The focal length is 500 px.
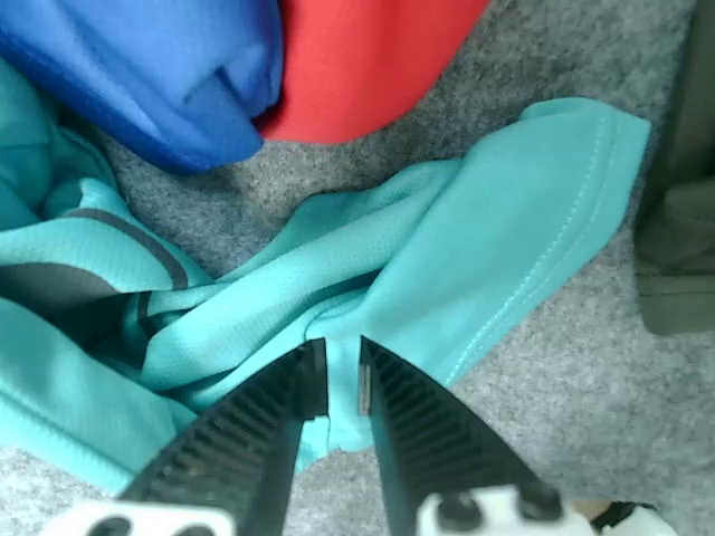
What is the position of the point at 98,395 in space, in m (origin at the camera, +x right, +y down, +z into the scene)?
(-0.057, 0.028, 0.113)

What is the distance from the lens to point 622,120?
12.1cm

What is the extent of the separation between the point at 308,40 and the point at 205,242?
84 millimetres

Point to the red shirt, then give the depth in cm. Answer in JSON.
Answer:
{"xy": [369, 57], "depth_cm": 10.6}

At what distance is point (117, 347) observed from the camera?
0.141 metres

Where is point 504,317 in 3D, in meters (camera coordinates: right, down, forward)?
(0.041, 0.013, 0.137)

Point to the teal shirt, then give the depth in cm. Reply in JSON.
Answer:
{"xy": [480, 247], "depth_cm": 12.5}

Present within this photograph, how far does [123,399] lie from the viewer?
117 millimetres

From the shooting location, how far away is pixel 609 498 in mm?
196

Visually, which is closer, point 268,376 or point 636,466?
point 268,376

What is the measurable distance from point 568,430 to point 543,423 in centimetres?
1.0

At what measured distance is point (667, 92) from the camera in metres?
0.146

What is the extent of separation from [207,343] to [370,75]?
0.262 ft

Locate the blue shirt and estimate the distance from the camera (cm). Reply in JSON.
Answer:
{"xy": [146, 67], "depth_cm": 8.1}

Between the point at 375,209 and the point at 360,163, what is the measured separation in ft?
0.078

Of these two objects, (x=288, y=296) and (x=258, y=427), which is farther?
(x=288, y=296)

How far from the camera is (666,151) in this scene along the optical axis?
150 millimetres

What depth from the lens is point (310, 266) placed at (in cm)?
13.0

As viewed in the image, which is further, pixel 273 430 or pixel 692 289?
pixel 692 289

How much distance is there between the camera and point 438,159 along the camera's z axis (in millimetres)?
153
